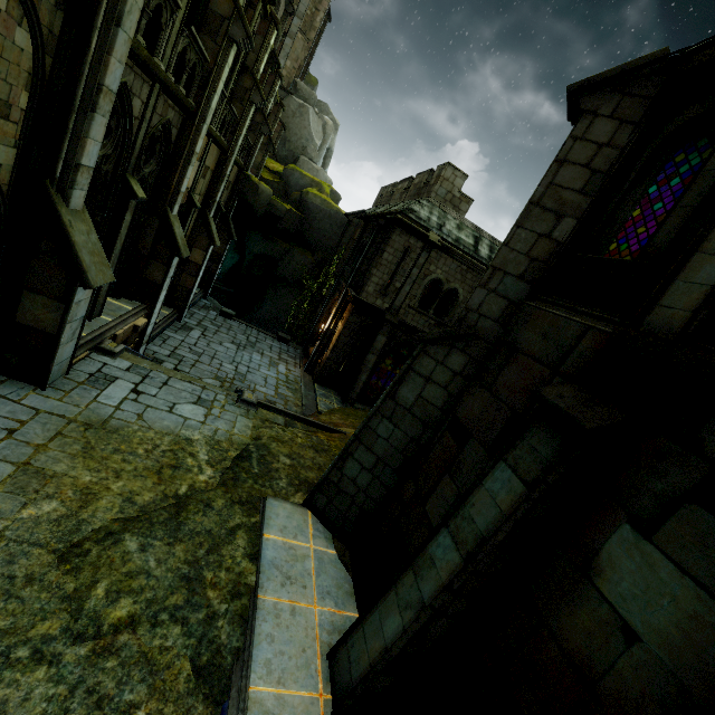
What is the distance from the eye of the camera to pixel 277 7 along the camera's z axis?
27.5 m

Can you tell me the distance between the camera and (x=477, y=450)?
16.7ft

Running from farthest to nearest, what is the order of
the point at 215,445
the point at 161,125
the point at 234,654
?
1. the point at 161,125
2. the point at 215,445
3. the point at 234,654

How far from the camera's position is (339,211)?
93.9 feet

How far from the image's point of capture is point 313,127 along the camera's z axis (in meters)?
35.0

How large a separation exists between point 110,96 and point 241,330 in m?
16.8

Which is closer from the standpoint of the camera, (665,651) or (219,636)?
(665,651)

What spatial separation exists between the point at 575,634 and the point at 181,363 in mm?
15254

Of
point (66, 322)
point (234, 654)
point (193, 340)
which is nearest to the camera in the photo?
point (234, 654)

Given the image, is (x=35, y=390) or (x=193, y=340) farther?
(x=193, y=340)

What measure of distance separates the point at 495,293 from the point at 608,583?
3.96m

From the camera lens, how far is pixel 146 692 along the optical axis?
3967 millimetres

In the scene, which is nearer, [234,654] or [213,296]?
[234,654]

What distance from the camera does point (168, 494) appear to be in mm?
6406

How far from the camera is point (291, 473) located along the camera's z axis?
833 cm

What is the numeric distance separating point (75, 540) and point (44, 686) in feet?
5.73

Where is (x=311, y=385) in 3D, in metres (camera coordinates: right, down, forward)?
(-2.55, 1.57, 19.66)

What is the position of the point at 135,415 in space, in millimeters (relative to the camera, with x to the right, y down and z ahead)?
(-4849, 1258, 7816)

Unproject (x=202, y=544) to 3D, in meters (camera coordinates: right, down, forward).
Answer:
(-2.49, 3.01, 5.74)

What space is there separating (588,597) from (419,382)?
12.0 ft

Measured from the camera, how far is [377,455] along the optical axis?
261 inches

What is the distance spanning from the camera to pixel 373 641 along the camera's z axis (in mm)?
4402

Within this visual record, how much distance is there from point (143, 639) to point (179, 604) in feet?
1.75
